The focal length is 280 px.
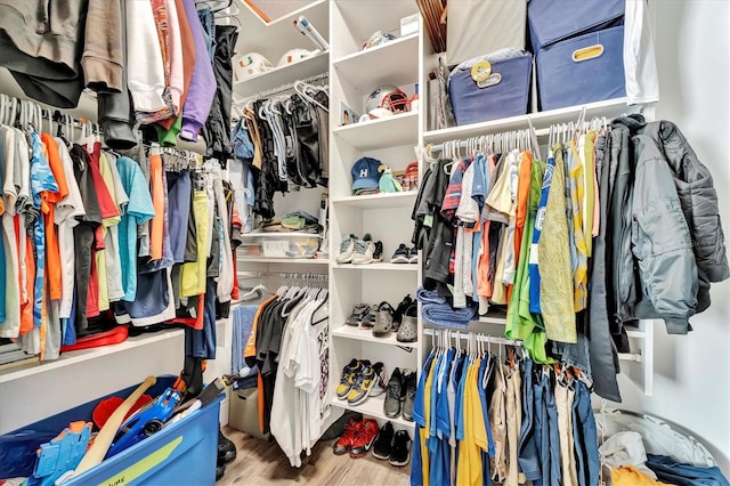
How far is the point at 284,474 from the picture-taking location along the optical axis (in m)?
1.50

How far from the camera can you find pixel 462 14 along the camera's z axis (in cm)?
130

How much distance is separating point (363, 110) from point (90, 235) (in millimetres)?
1627

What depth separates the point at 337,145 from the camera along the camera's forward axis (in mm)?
1637

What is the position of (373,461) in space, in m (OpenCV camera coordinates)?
(0.05, 1.24, 1.59)

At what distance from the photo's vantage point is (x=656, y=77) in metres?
0.98

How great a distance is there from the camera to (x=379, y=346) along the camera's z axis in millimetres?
1836

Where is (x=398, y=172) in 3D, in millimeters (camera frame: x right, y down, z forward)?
(216, -450, 1798)

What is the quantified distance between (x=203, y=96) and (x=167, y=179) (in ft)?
1.20

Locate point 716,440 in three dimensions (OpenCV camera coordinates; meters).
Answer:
(1.39, 0.78, 1.10)

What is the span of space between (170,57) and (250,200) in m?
0.95

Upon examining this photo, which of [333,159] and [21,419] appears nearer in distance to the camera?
[21,419]

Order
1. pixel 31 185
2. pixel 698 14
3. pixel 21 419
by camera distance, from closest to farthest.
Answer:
pixel 31 185 → pixel 21 419 → pixel 698 14

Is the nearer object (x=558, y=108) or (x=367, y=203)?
(x=558, y=108)

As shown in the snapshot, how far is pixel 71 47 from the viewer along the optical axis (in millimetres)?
683

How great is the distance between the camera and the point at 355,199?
155 centimetres

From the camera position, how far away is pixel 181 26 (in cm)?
91

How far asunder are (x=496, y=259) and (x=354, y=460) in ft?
4.57

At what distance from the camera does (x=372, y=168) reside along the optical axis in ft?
5.57

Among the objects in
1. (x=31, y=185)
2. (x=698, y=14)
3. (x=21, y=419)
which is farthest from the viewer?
(x=698, y=14)

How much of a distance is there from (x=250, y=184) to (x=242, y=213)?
0.72 ft

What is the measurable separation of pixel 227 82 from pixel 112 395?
1.43 metres

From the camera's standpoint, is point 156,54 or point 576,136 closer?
point 156,54
